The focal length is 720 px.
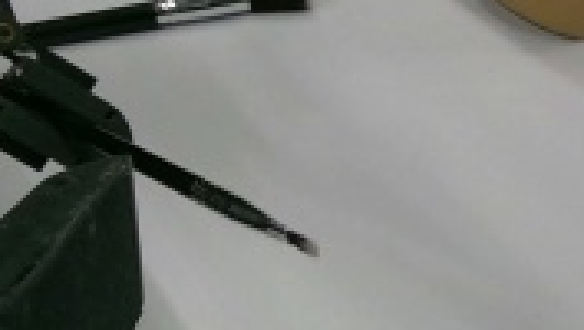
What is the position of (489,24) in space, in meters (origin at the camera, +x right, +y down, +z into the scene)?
(0.092, -0.065, 0.327)

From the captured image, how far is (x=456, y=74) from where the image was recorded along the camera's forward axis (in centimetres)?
31.0

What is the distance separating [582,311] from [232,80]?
17.6cm

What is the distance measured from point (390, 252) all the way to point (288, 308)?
0.138 feet

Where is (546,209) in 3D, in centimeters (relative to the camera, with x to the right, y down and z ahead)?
(9.5, 1.7, 26.3)

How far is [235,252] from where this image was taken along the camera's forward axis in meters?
0.271

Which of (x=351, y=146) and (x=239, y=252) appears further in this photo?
(x=351, y=146)

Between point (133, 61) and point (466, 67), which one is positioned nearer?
point (466, 67)

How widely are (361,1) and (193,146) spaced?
0.113m

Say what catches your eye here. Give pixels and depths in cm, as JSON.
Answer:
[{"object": "silver ferrule", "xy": [199, 4], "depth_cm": 34.9}]

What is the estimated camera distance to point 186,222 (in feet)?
0.925

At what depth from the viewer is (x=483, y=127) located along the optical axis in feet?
0.954

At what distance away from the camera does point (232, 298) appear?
0.260m

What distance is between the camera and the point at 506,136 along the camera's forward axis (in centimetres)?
28.6

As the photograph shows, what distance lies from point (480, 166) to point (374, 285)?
66mm

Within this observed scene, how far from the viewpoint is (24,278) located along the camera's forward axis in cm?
7.0

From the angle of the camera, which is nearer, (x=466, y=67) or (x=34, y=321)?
(x=34, y=321)

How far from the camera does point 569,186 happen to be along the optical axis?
267mm
